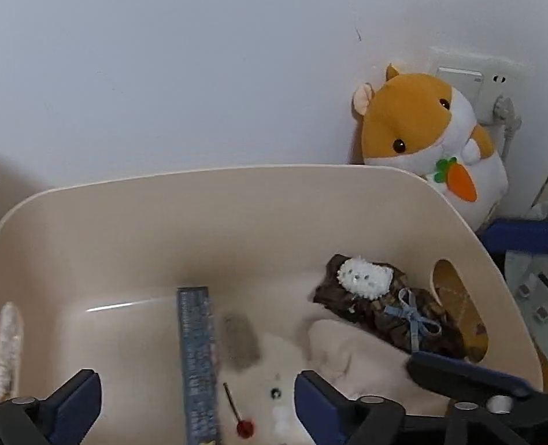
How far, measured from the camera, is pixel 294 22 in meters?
0.32

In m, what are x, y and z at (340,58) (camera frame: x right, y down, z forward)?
(0.063, -0.146, 0.363)

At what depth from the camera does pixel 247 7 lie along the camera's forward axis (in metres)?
0.30

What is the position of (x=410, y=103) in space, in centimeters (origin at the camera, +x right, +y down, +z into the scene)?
(12.4, -10.8, 36.3)

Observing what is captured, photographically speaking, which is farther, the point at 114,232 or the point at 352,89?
the point at 352,89

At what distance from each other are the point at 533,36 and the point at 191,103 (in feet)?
1.38

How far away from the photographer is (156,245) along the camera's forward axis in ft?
1.00

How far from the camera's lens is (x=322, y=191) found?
1.036 feet

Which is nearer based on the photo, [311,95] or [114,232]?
[114,232]

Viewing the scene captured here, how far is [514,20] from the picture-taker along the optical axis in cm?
39.7

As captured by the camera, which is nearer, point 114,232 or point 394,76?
point 114,232

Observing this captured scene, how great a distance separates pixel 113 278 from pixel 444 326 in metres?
0.25

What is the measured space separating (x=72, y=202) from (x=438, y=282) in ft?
0.90

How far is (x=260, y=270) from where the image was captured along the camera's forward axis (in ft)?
1.14

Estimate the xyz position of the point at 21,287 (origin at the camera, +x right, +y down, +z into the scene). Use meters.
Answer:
(-0.161, 0.039, 0.238)

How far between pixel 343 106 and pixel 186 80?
15.5 centimetres

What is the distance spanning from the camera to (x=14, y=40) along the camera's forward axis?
0.849ft

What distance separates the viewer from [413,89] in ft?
1.21

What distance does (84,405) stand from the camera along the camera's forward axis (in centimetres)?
10.3

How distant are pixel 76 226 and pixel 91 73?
0.388ft

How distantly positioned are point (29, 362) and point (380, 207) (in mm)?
276
